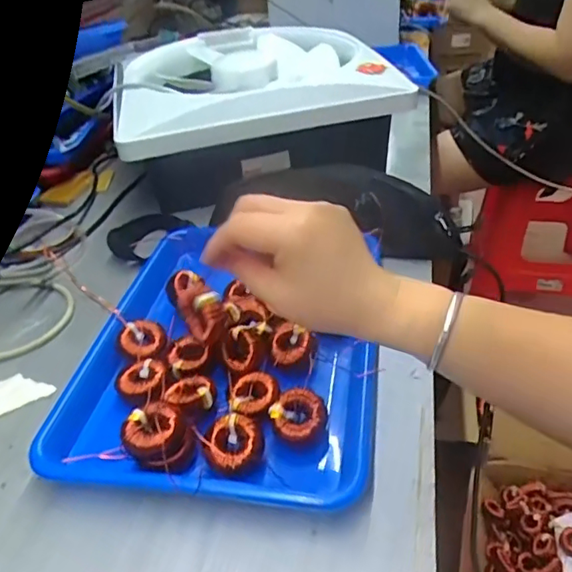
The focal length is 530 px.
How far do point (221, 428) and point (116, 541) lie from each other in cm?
9.9

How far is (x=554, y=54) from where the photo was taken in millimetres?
1167

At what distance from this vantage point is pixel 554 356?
30.7 centimetres

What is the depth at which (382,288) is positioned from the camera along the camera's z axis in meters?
0.31

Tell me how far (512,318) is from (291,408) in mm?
174

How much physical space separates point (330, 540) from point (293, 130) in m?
0.53

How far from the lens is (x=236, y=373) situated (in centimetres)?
44.8

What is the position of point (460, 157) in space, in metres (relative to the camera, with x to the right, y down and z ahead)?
(0.391, -0.288, 1.188)

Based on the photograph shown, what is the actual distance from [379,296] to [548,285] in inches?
50.43

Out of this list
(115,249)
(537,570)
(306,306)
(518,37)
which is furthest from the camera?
(518,37)

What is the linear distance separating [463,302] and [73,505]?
0.29 meters

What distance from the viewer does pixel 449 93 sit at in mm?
1422

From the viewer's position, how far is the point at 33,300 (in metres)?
0.58

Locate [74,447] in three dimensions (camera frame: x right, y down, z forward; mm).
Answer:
(-156, 119, 390)

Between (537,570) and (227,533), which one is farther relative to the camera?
(537,570)

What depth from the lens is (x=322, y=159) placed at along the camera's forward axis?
2.470 ft

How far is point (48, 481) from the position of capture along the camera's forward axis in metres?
0.37

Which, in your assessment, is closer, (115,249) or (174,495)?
(174,495)

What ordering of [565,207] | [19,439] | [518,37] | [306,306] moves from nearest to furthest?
[306,306], [19,439], [518,37], [565,207]

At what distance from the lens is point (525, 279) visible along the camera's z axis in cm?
141.5

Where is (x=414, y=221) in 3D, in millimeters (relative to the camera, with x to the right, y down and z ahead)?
(137, -69, 564)

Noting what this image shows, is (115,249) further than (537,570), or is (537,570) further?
(537,570)

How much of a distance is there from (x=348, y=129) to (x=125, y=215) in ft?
1.03
